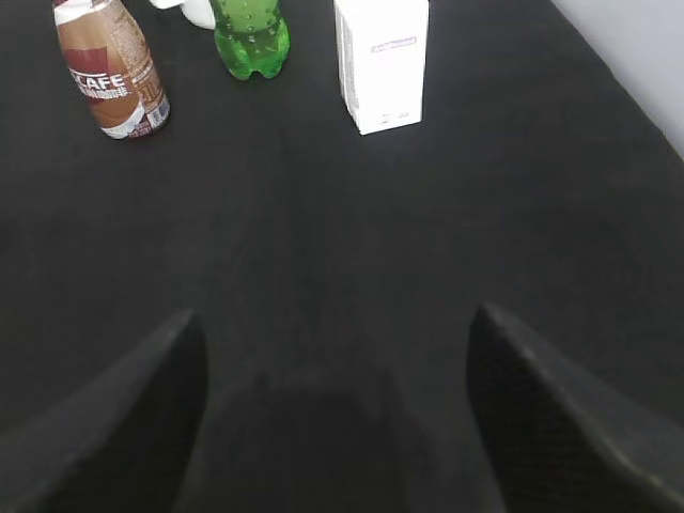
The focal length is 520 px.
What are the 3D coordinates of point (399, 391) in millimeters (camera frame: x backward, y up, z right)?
(-259, -76, 27)

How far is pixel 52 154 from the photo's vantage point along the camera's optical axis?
1.266 feet

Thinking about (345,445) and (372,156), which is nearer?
(345,445)

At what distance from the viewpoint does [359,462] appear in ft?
0.790

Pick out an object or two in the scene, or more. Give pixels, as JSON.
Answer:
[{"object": "white carton", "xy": [382, 63]}]

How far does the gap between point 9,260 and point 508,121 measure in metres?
0.340

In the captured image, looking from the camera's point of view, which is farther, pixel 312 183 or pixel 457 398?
pixel 312 183

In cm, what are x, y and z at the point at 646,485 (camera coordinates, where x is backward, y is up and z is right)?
(-6.1, -2.9, 3.5)

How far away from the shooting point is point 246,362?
0.274 metres

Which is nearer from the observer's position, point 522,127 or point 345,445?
point 345,445

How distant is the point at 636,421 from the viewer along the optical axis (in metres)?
0.072

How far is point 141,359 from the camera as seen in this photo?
90 mm

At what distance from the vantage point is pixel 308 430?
0.823 ft

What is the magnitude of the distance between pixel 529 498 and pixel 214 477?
193 mm

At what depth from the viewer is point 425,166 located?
34.9 cm

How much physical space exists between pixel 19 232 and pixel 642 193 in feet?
1.286

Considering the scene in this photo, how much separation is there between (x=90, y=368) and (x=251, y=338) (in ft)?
0.282

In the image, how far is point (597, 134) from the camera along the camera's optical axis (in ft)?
1.163
